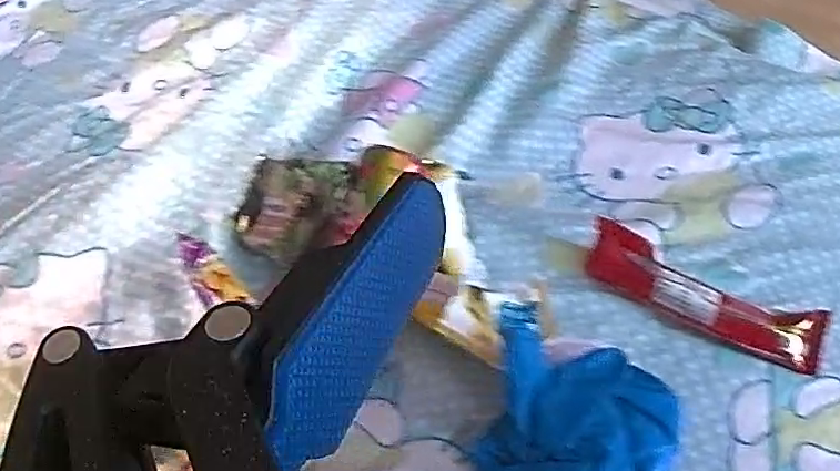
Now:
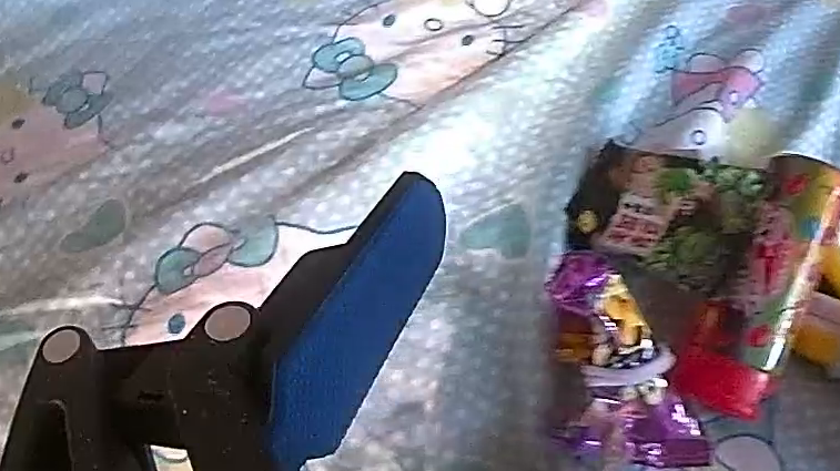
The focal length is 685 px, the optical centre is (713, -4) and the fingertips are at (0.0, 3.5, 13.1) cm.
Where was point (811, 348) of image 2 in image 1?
[427, 319]
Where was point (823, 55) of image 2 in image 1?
[495, 53]
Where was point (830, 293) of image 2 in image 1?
[440, 268]
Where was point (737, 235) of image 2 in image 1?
[327, 219]
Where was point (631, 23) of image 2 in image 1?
[316, 55]
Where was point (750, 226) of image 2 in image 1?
[337, 210]
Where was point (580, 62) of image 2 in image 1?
[266, 96]
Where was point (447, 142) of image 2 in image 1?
[152, 176]
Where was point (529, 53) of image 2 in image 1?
[218, 95]
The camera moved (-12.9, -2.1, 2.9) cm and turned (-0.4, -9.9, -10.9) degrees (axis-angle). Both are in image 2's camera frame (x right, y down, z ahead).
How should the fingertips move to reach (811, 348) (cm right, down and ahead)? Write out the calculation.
Same point in image 1: (427, 319)
Lens distortion: too large to triangulate
Depth by eye ≈ 21.9 cm
Right of the camera ≈ 3.5 cm
Down from the camera ≈ 12.6 cm
Offset = (right, down, depth) − fingertips = (3.5, 12.6, 21.9) − (0.0, 3.5, 13.1) = (3.5, 9.1, 8.8) cm
Would closing now pinch that exact spot? no
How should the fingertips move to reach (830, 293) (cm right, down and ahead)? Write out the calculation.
Same point in image 1: (440, 268)
Lens distortion: too large to triangulate
Depth by eye ≈ 23.1 cm
Right of the camera ≈ 4.3 cm
Down from the camera ≈ 10.9 cm
Offset = (right, down, depth) − fingertips = (4.3, 10.9, 23.1) − (0.0, 3.5, 13.1) = (4.3, 7.4, 10.0) cm
Would closing now pinch that exact spot? no
